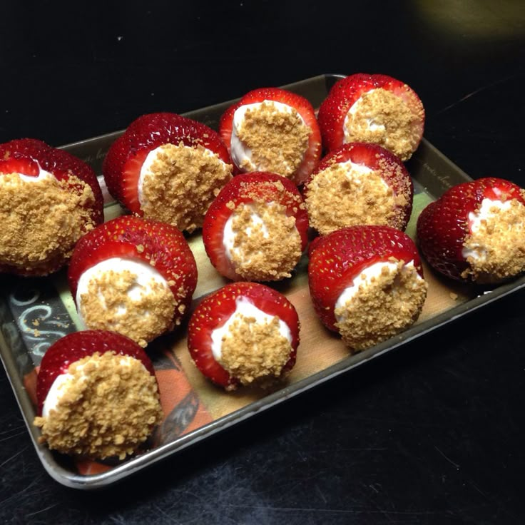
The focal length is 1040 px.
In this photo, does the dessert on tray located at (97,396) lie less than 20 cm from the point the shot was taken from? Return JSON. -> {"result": false}
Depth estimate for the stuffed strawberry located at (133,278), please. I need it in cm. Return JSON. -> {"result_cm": 34.4}
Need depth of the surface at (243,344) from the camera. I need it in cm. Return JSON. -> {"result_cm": 33.5}
